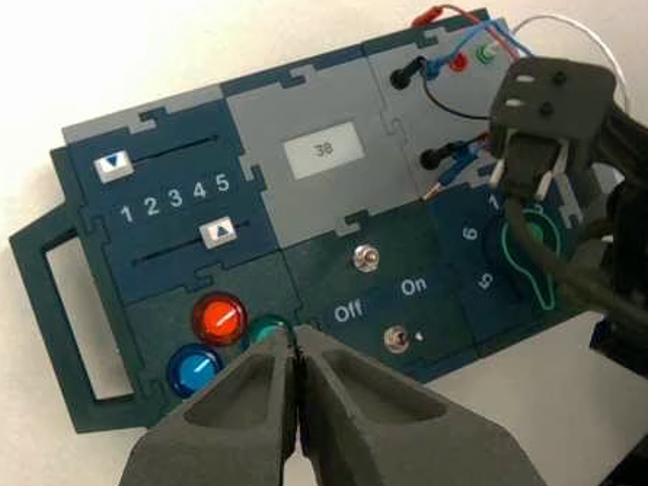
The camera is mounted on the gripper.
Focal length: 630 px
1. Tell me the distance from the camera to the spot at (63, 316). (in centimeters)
Around 34 centimeters
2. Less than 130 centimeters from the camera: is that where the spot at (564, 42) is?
Yes
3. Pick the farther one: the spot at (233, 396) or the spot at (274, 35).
The spot at (274, 35)
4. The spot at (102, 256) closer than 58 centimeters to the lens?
Yes
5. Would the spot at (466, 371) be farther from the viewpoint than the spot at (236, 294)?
Yes
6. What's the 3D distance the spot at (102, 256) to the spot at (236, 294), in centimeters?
Around 8 centimeters
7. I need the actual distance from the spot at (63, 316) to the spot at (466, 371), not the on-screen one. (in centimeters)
Around 31 centimeters
